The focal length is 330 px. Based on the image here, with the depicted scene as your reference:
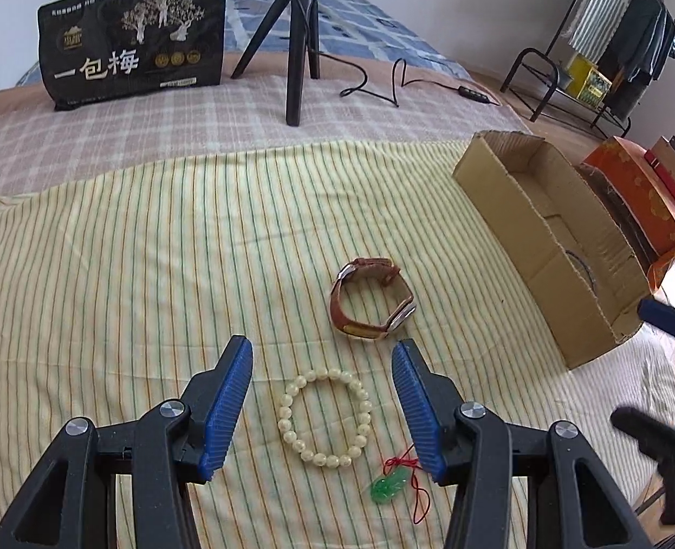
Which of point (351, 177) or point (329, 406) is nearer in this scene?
point (329, 406)

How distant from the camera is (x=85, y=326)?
16.9 cm

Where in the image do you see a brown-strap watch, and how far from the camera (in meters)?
(370, 305), 0.237 meters

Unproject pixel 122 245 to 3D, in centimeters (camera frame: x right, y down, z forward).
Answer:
(-15.7, -2.0, 20.7)

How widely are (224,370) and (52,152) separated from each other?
32.7 centimetres

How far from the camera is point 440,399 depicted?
84 mm

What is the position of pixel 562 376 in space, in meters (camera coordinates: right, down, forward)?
(0.207, 0.095, 0.247)

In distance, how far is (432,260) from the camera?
27.4 centimetres

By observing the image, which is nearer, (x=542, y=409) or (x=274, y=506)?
(x=274, y=506)

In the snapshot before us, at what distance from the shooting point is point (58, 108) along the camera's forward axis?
26.5 cm

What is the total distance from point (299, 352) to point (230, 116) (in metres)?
0.264

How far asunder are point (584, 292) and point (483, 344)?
10.2 centimetres

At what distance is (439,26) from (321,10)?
1.109 m

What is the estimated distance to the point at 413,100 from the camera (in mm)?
444

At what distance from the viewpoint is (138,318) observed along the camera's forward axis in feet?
0.607

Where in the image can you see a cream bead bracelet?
(325, 420)

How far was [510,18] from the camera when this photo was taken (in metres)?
1.376

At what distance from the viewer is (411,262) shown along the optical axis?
26.7cm

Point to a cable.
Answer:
(400, 82)

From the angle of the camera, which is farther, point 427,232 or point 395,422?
point 427,232
